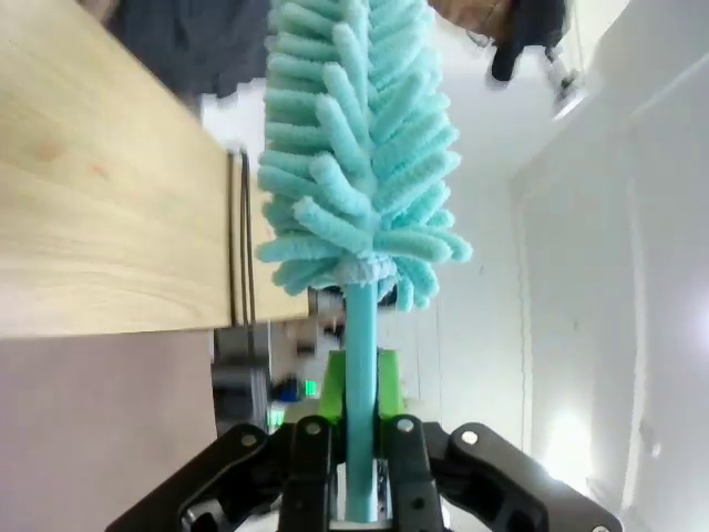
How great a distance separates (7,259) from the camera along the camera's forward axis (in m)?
0.141

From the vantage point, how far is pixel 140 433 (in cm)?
69.1

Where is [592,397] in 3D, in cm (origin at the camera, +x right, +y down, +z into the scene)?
(141.3, 74.7, 202.4)

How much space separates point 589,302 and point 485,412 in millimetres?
1477

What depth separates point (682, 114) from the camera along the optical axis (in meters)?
1.120

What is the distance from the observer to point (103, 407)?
59.4 centimetres

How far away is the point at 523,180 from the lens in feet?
9.513

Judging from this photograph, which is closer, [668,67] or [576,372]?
[668,67]

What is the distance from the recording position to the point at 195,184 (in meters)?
0.349

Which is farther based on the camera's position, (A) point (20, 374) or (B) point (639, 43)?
(B) point (639, 43)

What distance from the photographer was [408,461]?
92mm

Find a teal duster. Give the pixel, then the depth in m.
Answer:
(359,144), 0.111 m

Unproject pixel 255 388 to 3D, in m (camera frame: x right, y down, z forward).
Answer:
(-0.501, 0.588, 1.930)

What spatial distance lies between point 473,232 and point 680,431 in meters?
2.276

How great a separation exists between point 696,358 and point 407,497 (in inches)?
70.15

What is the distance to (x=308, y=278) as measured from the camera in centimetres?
12.1

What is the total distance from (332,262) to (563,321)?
274.1 centimetres

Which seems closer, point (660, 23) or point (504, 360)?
point (660, 23)
